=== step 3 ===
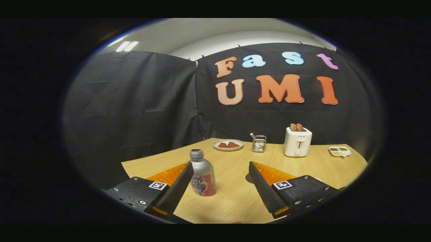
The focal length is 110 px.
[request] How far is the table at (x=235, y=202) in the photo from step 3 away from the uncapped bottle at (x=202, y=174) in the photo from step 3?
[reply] My estimate is 0.141 m.
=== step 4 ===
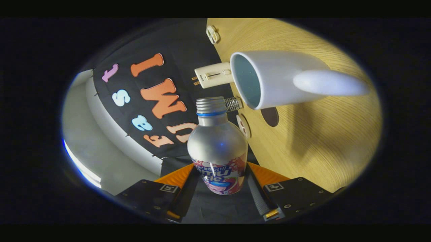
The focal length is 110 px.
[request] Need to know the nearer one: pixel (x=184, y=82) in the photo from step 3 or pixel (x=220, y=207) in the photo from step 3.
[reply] Pixel (x=220, y=207) in the photo from step 3 is closer.
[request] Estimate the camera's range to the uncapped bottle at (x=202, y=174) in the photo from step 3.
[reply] 0.237 m, roughly.
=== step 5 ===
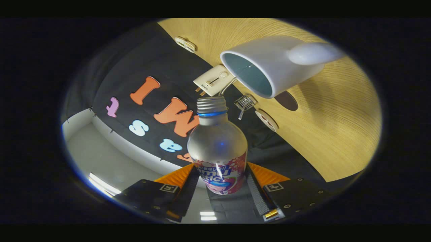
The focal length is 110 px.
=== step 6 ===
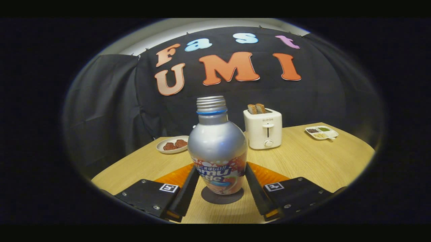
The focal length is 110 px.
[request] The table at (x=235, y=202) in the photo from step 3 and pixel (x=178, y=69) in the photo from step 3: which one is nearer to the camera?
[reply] The table at (x=235, y=202) in the photo from step 3.
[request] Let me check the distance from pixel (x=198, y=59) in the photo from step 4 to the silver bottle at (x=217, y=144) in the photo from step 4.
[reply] I'd say 0.779 m.
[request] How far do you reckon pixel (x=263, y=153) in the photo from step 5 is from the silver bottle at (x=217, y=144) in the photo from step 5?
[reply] They're about 1.398 m apart.
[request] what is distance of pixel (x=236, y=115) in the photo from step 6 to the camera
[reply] Estimated at 0.783 m.
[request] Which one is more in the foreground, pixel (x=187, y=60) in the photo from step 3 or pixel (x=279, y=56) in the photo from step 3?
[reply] The nearer one is pixel (x=279, y=56) in the photo from step 3.
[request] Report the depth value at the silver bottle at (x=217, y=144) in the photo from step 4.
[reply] Approximately 0.095 m.
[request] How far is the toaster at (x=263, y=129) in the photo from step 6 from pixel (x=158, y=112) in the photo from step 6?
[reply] Roughly 1.004 m in a straight line.
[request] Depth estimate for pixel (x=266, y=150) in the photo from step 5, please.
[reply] I'd estimate 1.292 m.
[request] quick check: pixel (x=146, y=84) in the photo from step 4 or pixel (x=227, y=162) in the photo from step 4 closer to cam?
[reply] Pixel (x=227, y=162) in the photo from step 4 is nearer the lens.
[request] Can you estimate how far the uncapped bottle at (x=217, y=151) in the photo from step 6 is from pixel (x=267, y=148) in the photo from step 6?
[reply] My estimate is 0.358 m.
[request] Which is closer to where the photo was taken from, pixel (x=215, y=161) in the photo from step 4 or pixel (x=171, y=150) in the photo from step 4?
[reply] Pixel (x=215, y=161) in the photo from step 4 is the nearer one.
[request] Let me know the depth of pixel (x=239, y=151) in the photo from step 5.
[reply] Estimated at 0.100 m.
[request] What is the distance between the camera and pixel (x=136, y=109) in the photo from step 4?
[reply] Maybe 0.821 m.
